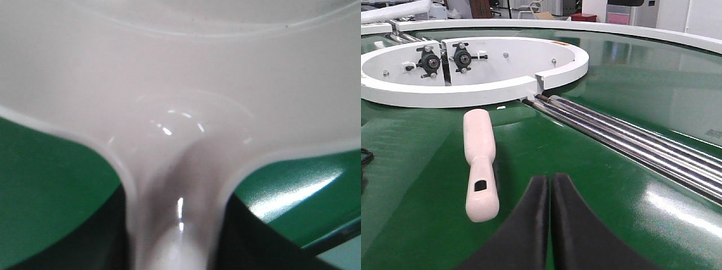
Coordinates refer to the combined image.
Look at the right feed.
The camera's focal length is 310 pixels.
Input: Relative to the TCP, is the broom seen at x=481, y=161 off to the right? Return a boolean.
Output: False
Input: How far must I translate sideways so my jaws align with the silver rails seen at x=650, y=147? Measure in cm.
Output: 16.1 cm right
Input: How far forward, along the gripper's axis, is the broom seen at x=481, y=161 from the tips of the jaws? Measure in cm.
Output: Around 19.5 cm
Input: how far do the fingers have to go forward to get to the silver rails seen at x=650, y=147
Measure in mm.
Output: Around 341 mm
